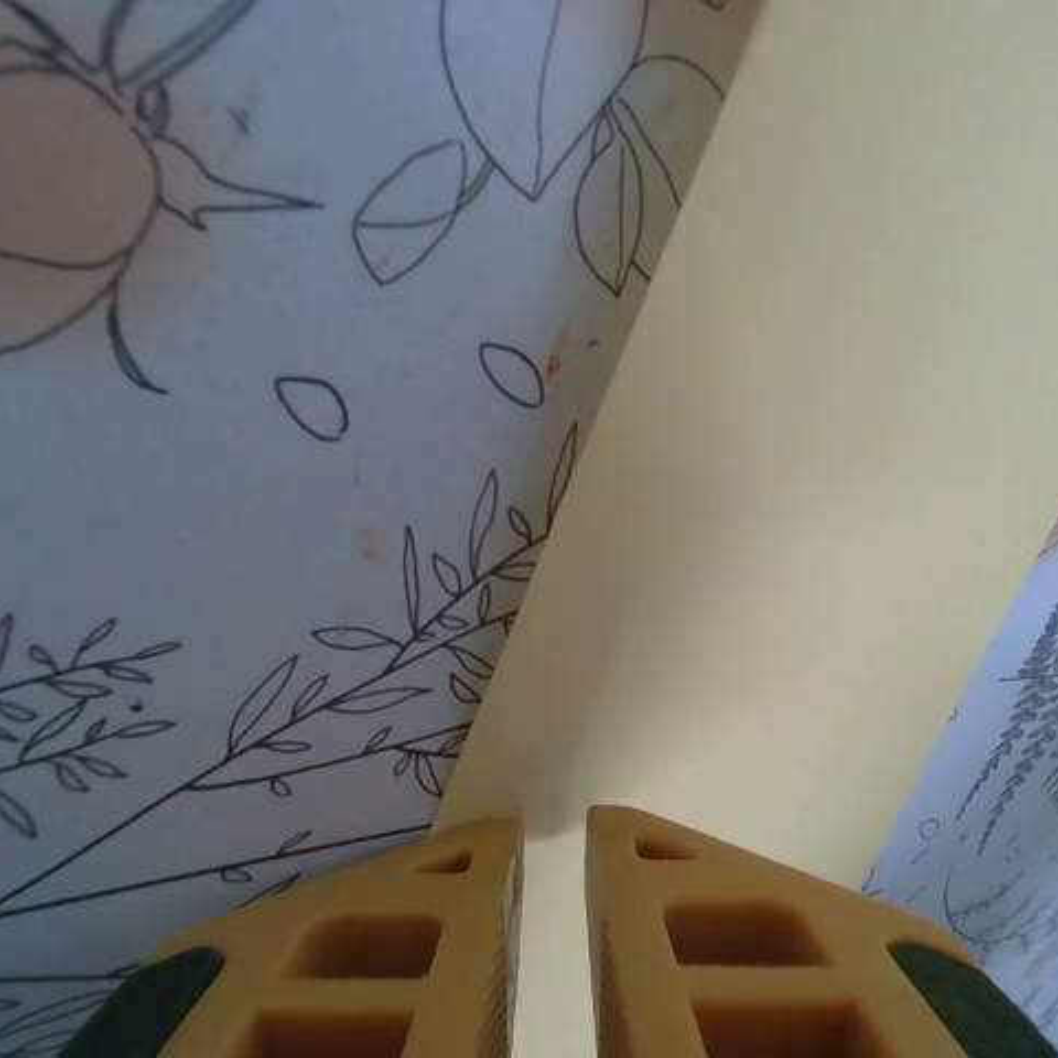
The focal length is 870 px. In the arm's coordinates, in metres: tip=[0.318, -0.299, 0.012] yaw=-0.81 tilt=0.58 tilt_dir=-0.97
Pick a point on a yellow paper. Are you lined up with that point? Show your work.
Yellow paper: pixel (964, 208)
Going straight down, the gripper lands at: (539, 836)
Offset right in the picture ≈ 0.052 m
Offset up in the picture ≈ 0.060 m
Picture right, in the arm's axes = (cos(yaw), sin(yaw)) = (cos(-0.81), sin(-0.81)) = (0.689, -0.724)
Picture up, in the arm's axes = (-sin(yaw), cos(yaw)) = (0.724, 0.689)
Move = offset right × picture right + offset up × picture up = 0.052 × (0.689, -0.724) + 0.060 × (0.724, 0.689) = (0.079, 0.004) m
New position = tip + move = (0.318, -0.299) + (0.079, 0.004) = (0.397, -0.295) m
Length of the move = √(0.079² + 0.004²) = 0.079 m
Lined up (within 0.02 m)? 0.079 ≥ 0.02, so no
